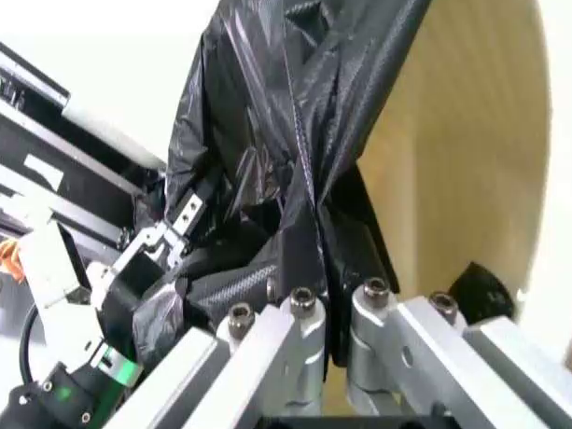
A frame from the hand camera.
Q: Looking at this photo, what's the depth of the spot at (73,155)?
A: Estimated at 1058 mm.
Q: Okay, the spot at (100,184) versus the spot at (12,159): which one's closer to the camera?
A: It's the spot at (12,159).
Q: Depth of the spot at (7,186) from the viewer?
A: About 931 mm.
